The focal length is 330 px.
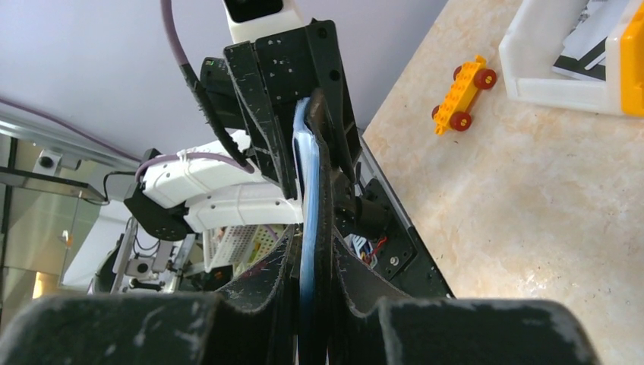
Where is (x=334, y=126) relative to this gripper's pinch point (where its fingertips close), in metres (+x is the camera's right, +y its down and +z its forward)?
(0.012, -0.057, 0.060)

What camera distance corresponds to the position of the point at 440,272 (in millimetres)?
437

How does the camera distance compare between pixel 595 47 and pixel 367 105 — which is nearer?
pixel 595 47

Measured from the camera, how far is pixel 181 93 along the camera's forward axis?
0.681 meters

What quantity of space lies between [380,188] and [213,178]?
0.301 m

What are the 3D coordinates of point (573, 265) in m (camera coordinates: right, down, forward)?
(0.232, 0.075, 0.299)

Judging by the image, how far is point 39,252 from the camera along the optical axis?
375.8cm

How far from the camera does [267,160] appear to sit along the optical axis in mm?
263

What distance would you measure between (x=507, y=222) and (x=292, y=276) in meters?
0.356

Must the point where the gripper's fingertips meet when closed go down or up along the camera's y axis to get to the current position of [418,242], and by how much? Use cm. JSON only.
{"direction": "down", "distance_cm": 6.5}

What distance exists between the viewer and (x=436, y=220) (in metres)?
0.466

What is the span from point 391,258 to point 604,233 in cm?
27.5

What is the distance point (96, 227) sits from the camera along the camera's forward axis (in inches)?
142.70

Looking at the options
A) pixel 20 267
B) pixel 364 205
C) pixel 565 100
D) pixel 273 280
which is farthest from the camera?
pixel 20 267

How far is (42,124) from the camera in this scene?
677 millimetres

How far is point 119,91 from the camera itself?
0.660m

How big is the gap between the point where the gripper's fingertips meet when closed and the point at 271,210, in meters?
0.347

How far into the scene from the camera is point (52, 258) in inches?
149.60

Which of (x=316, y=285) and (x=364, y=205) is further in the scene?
(x=364, y=205)

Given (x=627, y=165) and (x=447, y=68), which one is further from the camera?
(x=447, y=68)

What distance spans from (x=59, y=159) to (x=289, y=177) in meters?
0.730

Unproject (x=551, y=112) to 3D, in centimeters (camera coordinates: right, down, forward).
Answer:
(25.7, -8.0, 36.3)

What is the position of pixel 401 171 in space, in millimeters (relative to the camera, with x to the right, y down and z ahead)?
(138, -23, 576)

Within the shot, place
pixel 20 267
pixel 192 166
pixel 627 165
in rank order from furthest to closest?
pixel 20 267 → pixel 192 166 → pixel 627 165

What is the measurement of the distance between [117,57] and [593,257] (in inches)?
30.68

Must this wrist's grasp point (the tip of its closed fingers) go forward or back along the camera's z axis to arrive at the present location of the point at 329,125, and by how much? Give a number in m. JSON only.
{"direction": "forward", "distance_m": 0.059}

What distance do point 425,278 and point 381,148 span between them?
0.291 meters
